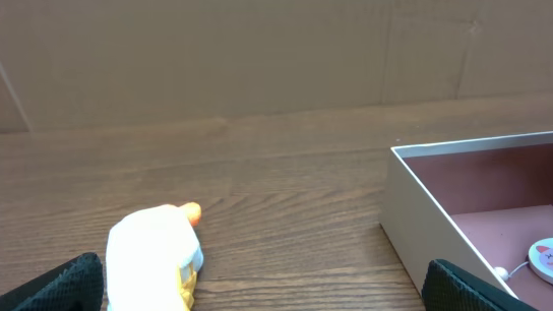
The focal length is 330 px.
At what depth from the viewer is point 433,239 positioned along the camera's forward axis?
0.243m

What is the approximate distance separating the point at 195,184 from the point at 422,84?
1.472ft

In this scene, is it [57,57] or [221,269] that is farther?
[57,57]

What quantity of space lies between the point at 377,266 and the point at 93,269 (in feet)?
0.880

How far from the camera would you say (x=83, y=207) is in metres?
0.399

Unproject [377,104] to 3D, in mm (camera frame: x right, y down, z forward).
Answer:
(189, -96, 624)

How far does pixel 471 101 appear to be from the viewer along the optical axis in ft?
2.026

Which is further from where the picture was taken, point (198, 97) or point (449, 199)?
point (198, 97)

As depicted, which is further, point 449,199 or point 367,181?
point 367,181

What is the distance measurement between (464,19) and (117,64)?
0.590 meters

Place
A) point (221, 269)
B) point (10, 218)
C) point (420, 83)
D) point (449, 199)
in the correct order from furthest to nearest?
point (420, 83) > point (10, 218) > point (449, 199) > point (221, 269)

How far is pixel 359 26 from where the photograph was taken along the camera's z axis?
551 millimetres

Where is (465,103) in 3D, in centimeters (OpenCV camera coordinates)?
(34.7, -9.6, 61.5)

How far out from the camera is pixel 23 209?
1.314 ft

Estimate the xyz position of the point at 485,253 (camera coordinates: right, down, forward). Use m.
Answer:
(0.192, 0.090, 0.307)

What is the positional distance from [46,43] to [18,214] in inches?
11.52

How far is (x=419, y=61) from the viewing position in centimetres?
59.0

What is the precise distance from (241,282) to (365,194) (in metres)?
0.184

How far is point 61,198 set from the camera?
0.418 metres

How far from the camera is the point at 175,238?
0.256 metres

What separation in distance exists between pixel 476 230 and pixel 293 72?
373 millimetres

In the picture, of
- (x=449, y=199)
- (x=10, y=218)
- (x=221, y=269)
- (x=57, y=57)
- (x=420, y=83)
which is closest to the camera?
(x=221, y=269)

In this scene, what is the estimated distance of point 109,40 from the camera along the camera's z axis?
526 mm
